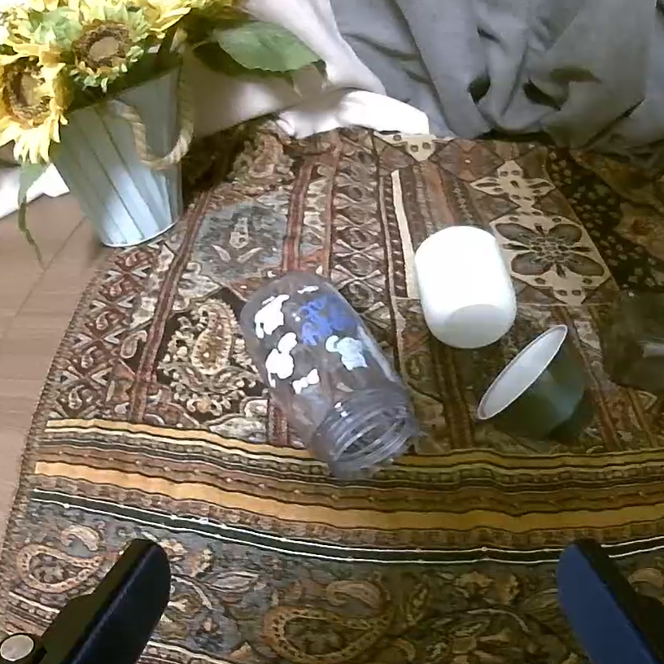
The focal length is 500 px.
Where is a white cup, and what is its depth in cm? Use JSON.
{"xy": [465, 286], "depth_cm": 31.4}
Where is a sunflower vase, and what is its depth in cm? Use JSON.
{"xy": [131, 203], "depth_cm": 40.2}
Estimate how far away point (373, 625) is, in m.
0.24
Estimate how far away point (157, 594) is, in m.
0.10
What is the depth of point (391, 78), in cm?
49.5
